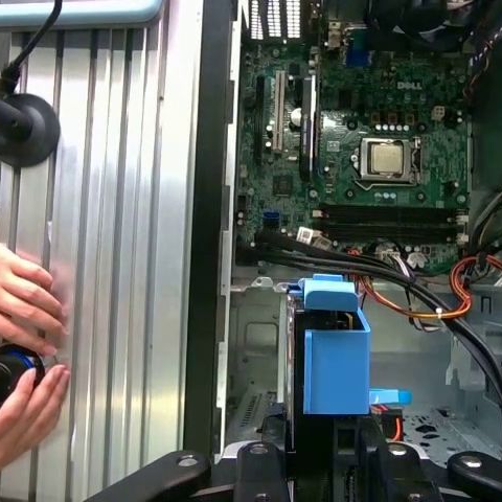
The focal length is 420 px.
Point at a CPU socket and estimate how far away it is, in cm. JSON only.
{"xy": [387, 161], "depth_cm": 43.4}
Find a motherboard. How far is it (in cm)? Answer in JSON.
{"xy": [355, 131], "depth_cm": 44.1}
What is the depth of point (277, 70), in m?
0.443
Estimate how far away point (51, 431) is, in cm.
44.5
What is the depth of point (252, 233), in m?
0.434
